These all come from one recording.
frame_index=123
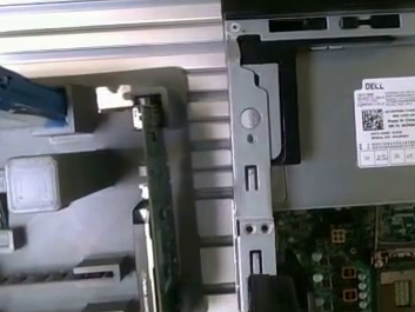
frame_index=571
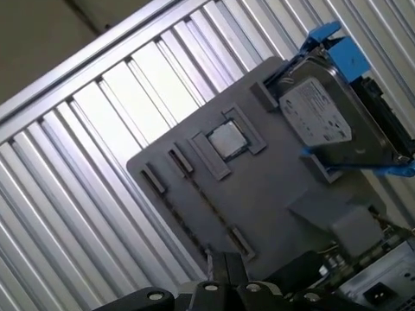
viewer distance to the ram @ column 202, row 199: 14.5 inches
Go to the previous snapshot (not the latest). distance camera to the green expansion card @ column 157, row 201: 12.4 inches
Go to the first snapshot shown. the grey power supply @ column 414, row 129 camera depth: 8.6 inches
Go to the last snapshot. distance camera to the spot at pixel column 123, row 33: 14.6 inches
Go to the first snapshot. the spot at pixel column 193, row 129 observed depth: 14.9 inches
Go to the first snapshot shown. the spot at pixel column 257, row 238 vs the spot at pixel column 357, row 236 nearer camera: The spot at pixel column 257, row 238
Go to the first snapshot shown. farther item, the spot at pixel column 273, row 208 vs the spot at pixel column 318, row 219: The spot at pixel column 318, row 219
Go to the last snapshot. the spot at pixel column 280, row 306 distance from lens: 3.8 inches
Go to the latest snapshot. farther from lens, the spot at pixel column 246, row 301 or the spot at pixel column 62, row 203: The spot at pixel column 62, row 203
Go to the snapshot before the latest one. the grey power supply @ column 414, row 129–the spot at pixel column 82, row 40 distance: 10.7 inches
